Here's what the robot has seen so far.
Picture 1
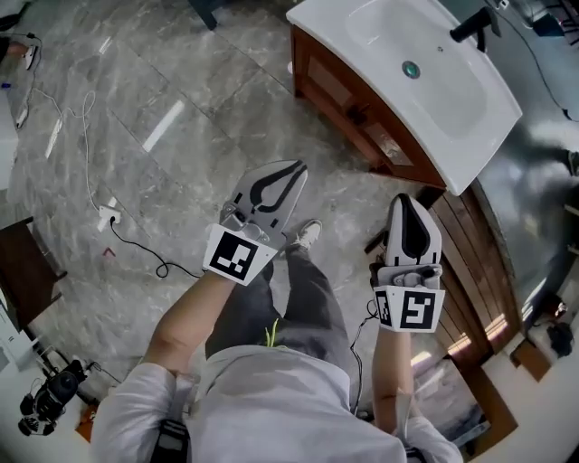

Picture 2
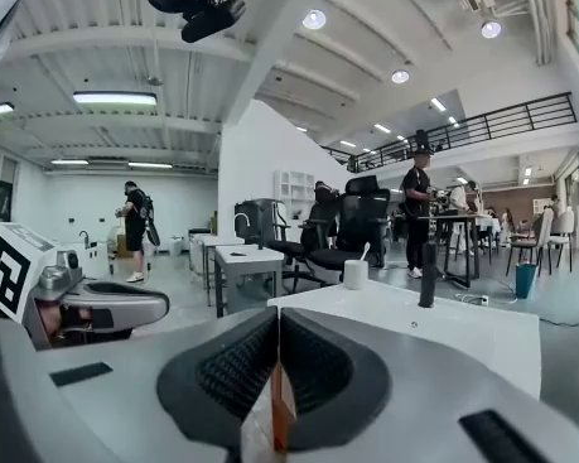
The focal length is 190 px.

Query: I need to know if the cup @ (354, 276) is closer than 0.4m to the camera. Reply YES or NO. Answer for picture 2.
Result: NO
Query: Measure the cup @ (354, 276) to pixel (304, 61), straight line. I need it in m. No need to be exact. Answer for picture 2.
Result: 7.5m
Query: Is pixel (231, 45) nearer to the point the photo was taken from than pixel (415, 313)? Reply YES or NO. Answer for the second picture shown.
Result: NO
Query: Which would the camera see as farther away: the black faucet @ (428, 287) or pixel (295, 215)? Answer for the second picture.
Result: Pixel (295, 215)
